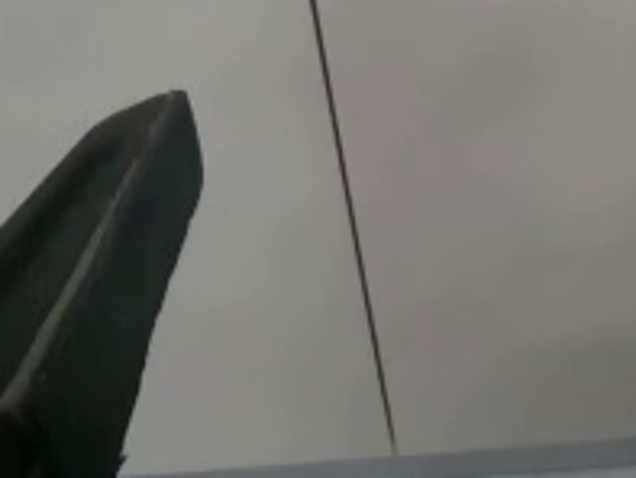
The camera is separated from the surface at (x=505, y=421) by 71.7 cm.
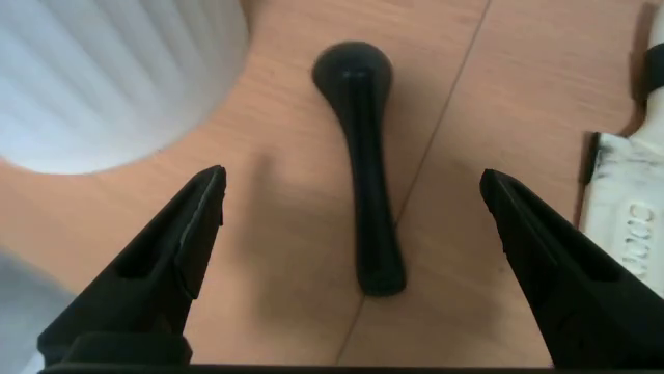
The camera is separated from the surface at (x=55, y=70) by 12.9 cm.
